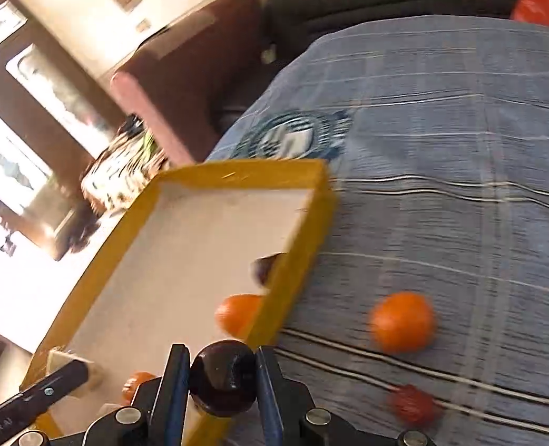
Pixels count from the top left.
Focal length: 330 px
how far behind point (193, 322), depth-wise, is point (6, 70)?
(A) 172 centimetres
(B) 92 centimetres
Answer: A
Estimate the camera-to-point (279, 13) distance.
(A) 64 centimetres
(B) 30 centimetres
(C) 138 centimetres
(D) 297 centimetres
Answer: C
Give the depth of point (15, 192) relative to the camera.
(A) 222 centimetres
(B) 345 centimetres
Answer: A
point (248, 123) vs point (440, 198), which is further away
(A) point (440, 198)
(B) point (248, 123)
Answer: B
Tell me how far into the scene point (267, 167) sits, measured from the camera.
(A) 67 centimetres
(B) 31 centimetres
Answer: B
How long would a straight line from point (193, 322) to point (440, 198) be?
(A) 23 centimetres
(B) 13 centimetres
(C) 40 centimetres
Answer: A
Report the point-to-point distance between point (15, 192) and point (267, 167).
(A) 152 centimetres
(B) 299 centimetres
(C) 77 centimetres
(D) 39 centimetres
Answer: B
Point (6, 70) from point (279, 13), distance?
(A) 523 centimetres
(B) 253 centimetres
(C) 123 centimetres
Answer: B
